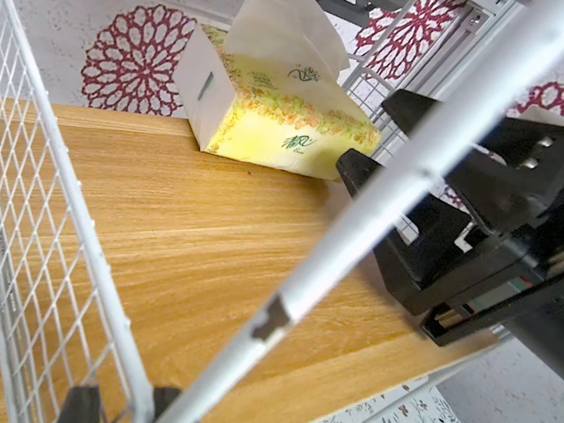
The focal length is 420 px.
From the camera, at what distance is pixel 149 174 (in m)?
0.215

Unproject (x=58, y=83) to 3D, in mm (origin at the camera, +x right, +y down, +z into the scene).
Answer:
(-258, -142, 442)

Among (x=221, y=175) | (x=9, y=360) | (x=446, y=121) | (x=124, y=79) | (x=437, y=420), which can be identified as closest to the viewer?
(x=446, y=121)

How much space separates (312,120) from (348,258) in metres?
0.203

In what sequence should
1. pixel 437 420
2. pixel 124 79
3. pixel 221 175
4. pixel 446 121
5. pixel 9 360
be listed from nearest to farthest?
1. pixel 446 121
2. pixel 9 360
3. pixel 221 175
4. pixel 124 79
5. pixel 437 420

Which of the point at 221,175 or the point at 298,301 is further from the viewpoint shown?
the point at 221,175

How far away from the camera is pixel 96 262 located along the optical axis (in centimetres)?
9.6

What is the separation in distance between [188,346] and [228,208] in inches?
3.35

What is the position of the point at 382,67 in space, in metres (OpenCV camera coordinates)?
(0.148, -0.217, 0.746)

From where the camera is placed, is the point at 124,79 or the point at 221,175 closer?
the point at 221,175

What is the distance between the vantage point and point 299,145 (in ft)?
0.876

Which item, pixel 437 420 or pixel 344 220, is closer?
pixel 344 220

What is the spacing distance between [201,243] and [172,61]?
379mm

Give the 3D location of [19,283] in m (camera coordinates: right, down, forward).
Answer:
(-0.094, 0.026, 0.138)

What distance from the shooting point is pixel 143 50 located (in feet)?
1.575

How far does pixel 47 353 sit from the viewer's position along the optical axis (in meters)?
0.126

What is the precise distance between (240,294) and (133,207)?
0.061m

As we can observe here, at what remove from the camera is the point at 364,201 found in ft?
0.205

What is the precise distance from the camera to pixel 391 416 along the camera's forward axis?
0.646m

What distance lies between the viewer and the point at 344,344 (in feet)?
0.705

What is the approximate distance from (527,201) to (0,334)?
21.1 centimetres

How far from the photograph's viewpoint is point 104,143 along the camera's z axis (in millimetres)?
212
